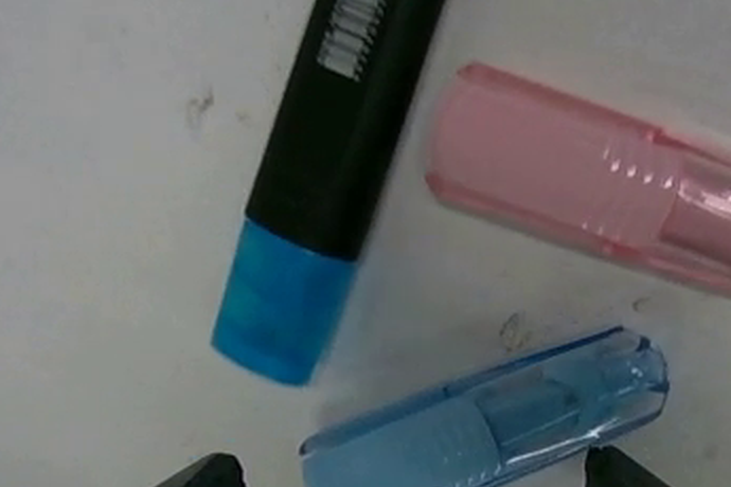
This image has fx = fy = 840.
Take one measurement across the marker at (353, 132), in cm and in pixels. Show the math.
True size ≈ 2.5 cm
Endpoints: (281, 108), (395, 146)
Size in pixels = √((395 − 281)² + (146 − 108)²) = 120 px
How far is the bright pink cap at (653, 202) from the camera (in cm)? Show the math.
True size ≈ 2.4 cm
Endpoints: (632, 263), (676, 140)
Size in pixels = √((676 − 632)² + (263 − 140)²) = 131 px
Depth = focal length × true size / size in pixels = 840 × 2.4 / 131 = 15.4 cm
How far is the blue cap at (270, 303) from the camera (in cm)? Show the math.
True size ≈ 2.5 cm
Endpoints: (228, 286), (334, 329)
Size in pixels = √((334 − 228)² + (329 − 286)²) = 114 px
Depth = focal length × true size / size in pixels = 840 × 2.5 / 114 = 18.4 cm
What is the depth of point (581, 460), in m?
0.180
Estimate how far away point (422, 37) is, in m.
0.164
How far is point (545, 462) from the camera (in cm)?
17.4
